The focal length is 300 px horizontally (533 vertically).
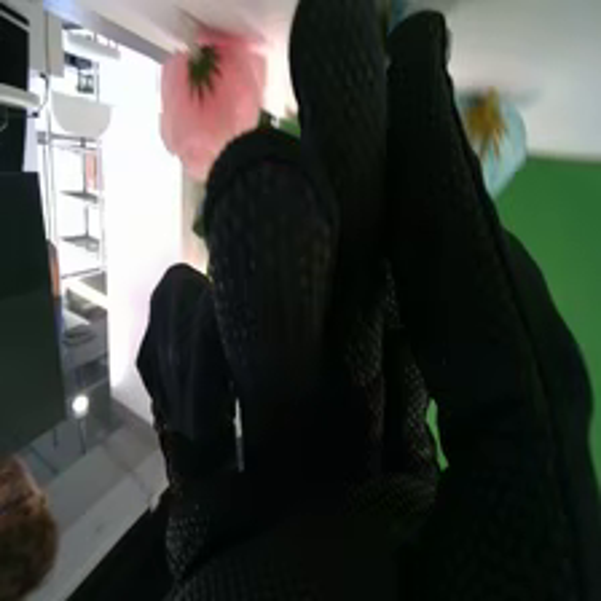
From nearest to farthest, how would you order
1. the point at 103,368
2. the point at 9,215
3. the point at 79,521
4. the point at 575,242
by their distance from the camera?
the point at 9,215 → the point at 575,242 → the point at 79,521 → the point at 103,368

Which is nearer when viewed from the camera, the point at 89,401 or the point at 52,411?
the point at 52,411

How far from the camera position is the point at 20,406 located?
67.3 centimetres

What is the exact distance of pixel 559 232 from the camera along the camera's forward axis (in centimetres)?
95.3

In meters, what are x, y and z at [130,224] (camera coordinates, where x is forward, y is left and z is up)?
(2.852, 1.640, 0.396)

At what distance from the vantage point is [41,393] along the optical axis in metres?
0.71

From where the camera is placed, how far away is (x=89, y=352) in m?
3.79

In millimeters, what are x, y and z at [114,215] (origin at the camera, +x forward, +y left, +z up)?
(2903, 1827, 447)

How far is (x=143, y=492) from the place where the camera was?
2.74 meters

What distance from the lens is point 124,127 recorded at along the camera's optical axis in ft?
8.96

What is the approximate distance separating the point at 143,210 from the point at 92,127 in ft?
1.85

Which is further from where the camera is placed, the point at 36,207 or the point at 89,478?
the point at 89,478

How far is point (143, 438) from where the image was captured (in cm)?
311.7

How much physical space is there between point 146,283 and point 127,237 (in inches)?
12.15

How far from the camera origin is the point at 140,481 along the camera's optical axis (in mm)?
2808

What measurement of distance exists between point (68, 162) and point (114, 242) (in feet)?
5.72

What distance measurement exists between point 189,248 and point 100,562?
5.127 ft

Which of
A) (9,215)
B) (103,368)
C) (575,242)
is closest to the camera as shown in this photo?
(9,215)

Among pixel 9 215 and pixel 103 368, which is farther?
pixel 103 368

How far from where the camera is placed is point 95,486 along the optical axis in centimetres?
271.2

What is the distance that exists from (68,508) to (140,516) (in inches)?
23.23

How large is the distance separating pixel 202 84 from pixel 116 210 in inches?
129.61

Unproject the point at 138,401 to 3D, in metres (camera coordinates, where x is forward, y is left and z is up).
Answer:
(3.089, 1.694, -0.593)
